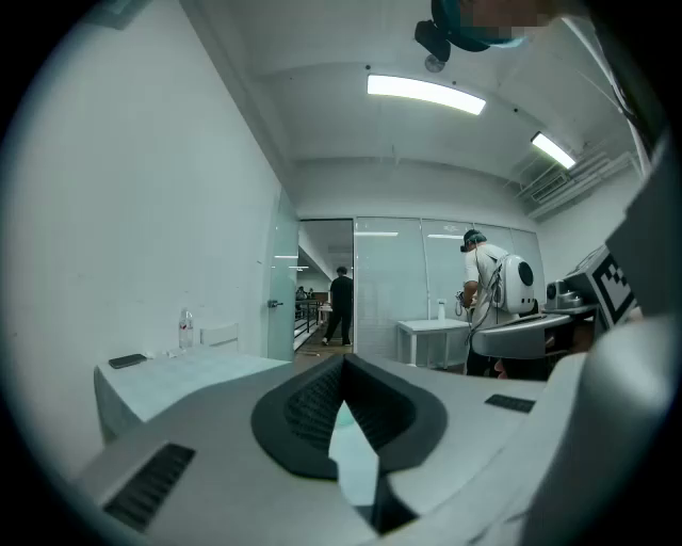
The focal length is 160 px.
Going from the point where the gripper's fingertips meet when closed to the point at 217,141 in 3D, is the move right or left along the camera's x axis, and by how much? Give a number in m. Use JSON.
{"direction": "left", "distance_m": 0.831}

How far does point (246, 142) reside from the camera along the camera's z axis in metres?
1.055

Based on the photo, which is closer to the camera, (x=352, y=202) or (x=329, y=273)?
(x=352, y=202)

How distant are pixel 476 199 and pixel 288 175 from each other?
3438 mm

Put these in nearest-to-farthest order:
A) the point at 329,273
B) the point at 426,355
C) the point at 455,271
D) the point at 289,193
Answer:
the point at 426,355
the point at 455,271
the point at 289,193
the point at 329,273

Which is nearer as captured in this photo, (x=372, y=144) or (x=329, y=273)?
(x=372, y=144)

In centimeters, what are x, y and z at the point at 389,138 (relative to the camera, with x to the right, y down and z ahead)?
(75.0, -198.4, 194.2)

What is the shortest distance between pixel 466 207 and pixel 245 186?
10.771 feet

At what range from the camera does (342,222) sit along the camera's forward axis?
2.580m

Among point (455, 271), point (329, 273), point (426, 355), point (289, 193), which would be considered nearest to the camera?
point (426, 355)

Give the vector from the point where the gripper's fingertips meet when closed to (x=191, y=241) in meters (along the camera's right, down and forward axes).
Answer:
(-0.828, -0.215, 0.588)

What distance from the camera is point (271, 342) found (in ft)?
4.628

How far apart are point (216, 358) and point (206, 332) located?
29.4cm

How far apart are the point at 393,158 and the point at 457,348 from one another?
3125 mm

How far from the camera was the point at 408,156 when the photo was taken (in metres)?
2.204

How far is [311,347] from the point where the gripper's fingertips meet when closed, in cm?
329.7

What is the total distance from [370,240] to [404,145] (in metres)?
1.631

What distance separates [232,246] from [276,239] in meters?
0.617

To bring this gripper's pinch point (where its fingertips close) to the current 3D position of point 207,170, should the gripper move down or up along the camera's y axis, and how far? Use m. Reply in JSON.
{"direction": "up", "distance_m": 0.680}

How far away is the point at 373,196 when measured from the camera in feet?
7.874

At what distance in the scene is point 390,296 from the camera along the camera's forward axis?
7.089 feet

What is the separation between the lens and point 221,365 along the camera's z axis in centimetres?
53.0

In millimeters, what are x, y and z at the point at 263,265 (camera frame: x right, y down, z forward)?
(-754, -57, 1518)

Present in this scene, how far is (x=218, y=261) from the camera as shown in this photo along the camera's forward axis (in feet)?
3.038

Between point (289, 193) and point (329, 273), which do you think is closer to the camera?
point (289, 193)

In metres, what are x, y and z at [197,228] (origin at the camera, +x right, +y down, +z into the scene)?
(-0.820, -0.244, 0.739)

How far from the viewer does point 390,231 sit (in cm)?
232.1
